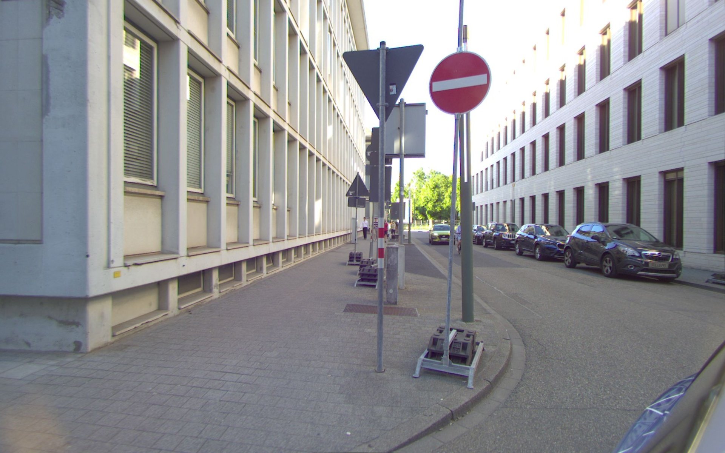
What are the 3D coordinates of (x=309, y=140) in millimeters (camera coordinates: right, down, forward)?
(-1720, -2765, 13275)

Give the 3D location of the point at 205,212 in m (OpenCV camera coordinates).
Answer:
(-2.67, -0.16, 6.56)

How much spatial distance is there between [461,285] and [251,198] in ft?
17.3

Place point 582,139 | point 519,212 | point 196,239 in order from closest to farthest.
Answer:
1. point 196,239
2. point 582,139
3. point 519,212

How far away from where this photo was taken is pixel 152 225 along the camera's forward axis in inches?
202

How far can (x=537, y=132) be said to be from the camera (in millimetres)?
28108

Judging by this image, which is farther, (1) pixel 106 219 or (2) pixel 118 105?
(2) pixel 118 105

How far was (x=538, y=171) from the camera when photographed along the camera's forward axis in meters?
27.9

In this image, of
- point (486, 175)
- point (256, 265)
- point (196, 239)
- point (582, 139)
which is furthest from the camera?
point (486, 175)

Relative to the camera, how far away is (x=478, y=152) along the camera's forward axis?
4853cm

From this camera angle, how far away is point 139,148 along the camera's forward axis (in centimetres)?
494

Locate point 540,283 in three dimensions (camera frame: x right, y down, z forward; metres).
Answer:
(4.63, 1.50, 9.48)

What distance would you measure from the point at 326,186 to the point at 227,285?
10.3m

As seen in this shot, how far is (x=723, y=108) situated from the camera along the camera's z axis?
12.7 meters

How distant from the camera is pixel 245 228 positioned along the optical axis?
7.95 metres

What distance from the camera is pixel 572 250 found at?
13.6 m

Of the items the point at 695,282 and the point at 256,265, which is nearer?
the point at 256,265

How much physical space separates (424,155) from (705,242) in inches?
445

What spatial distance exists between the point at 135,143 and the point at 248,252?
11.1ft

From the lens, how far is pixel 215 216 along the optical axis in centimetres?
667

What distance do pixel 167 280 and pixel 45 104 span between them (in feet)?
8.39

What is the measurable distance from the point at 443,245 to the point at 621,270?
49.8 ft

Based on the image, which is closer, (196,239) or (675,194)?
(196,239)
